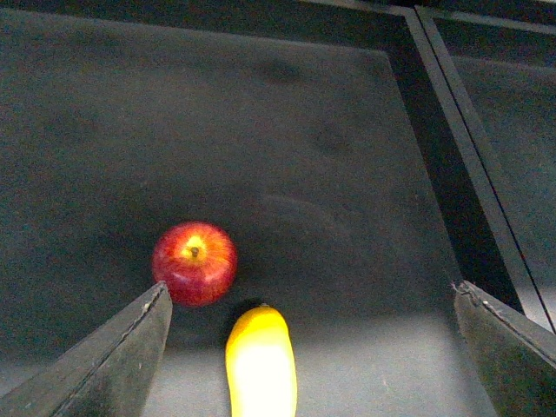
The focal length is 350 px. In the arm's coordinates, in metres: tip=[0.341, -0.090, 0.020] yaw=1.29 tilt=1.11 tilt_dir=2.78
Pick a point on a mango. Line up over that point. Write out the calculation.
Mango: at (261, 366)
Where the gripper would land: (246, 383)
Error right in the image ≈ 0.012 m
Error up in the image ≈ 0.014 m
Image right, in the arm's axes = (cos(yaw), sin(yaw)) = (cos(1.29), sin(1.29)) = (0.277, 0.961)
Image up, in the arm's axes = (-sin(yaw), cos(yaw)) = (-0.961, 0.277)
Move = error right · image right + error up · image up = 0.012 · (0.277, 0.961) + 0.014 · (-0.961, 0.277) = (-0.010, 0.015) m
New position = tip + move = (0.341, -0.090) + (-0.010, 0.015) = (0.331, -0.075) m
Length of the move = √((-0.010)² + 0.015²) = 0.018 m
Lined up already (within 0.02 m)? 0.018 < 0.02, so yes
